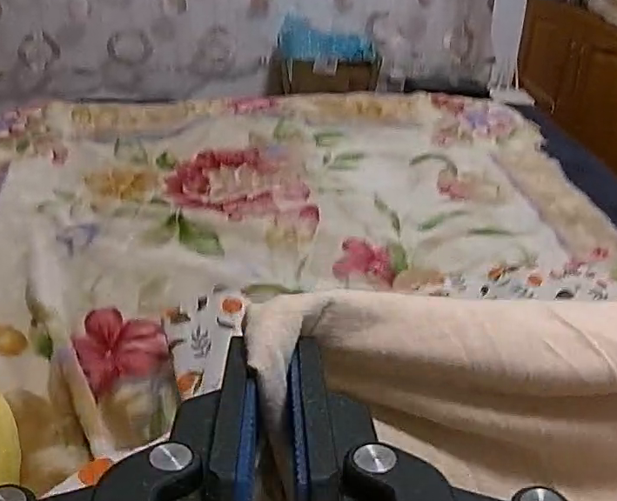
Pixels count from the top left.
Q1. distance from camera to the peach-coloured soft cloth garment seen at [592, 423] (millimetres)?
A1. In camera coordinates, the peach-coloured soft cloth garment seen at [592, 423] has a depth of 149 millimetres.

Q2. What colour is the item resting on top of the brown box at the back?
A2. Bright blue

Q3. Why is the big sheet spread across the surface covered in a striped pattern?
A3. The big sheet isn't striped; it has a floral pattern.

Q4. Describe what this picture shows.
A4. A dark two-jawed gripper holds a fold of pale peach cloth above a flower-patterned cover, with a curtain, a box and wooden furniture in the background.

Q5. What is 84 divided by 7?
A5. 12

